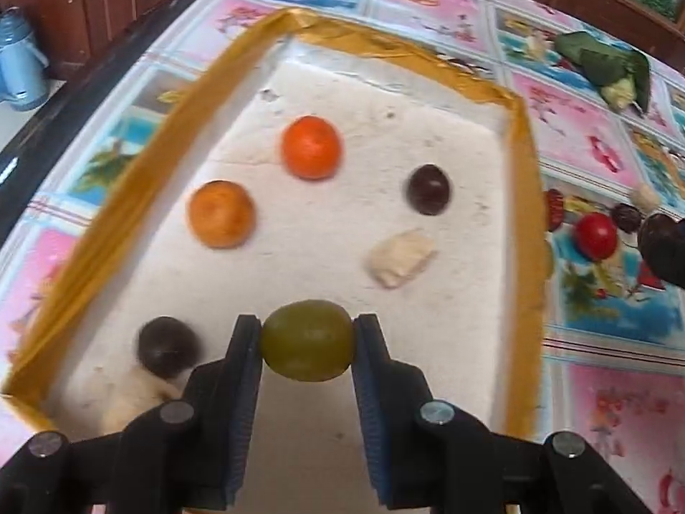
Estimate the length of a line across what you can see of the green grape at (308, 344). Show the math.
True size ≈ 2.3 cm
Edges: (308, 300), (308, 383)
Apparent size = 383 - 300 = 83 px
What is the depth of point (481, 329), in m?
0.203
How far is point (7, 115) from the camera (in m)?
1.301
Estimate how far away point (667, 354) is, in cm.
20.5
